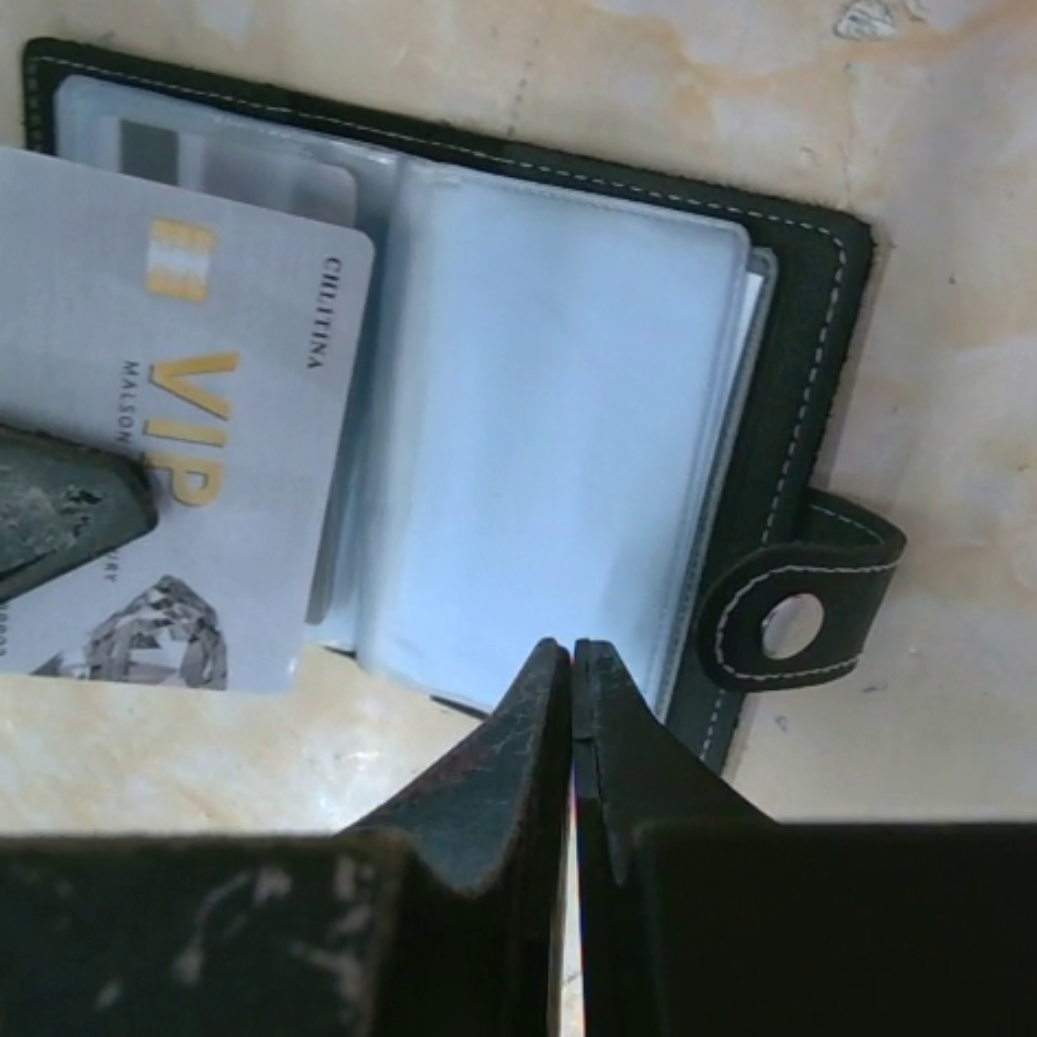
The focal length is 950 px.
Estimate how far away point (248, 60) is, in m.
0.16
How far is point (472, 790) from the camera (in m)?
0.09
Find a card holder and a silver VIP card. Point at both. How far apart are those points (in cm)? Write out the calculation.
Card holder: at (496, 441), depth ≈ 16.0 cm
Silver VIP card: at (167, 301), depth ≈ 14.4 cm
Offset in the image plane ≈ 5.3 cm
Depth offset = 16.0 - 14.4 = 1.6 cm
Total distance = √(offset in the image plane² + depth offset²) = √(5.3² + 1.6²) = 5.5 cm
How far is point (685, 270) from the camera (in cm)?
13.9
